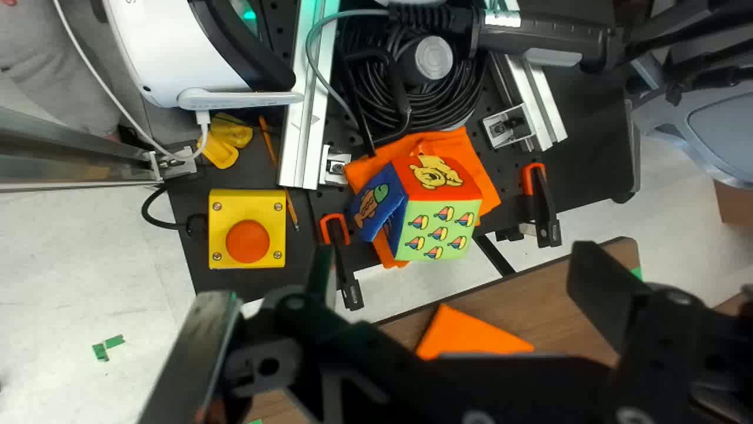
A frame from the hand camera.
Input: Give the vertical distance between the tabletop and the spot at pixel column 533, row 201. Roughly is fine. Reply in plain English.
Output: Measured up from the tabletop, the spot at pixel column 533, row 201 is at 2 cm.
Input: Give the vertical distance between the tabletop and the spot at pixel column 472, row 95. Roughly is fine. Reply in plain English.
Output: Measured up from the tabletop, the spot at pixel column 472, row 95 is at 2 cm.
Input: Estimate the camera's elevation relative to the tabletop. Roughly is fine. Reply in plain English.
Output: The camera is 49 cm above the tabletop.
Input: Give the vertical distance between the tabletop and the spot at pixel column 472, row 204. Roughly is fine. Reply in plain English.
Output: Measured up from the tabletop, the spot at pixel column 472, row 204 is at 11 cm.
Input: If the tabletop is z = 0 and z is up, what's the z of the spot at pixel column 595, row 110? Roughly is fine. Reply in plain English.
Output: The spot at pixel column 595, row 110 is 0 cm above the tabletop.
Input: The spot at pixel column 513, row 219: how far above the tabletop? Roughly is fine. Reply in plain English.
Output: The spot at pixel column 513, row 219 is 0 cm above the tabletop.
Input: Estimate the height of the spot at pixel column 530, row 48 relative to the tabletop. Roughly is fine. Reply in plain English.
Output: The spot at pixel column 530, row 48 is 6 cm above the tabletop.
